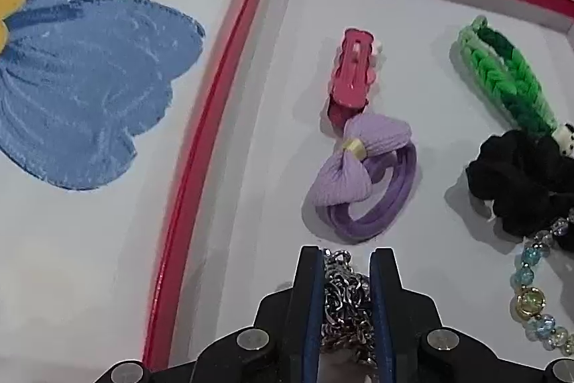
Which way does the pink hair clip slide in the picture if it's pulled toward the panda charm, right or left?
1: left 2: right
2
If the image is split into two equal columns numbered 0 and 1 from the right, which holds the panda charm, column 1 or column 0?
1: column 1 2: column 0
2
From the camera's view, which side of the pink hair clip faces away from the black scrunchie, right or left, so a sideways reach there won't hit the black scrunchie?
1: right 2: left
2
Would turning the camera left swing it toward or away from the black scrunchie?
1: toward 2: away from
2
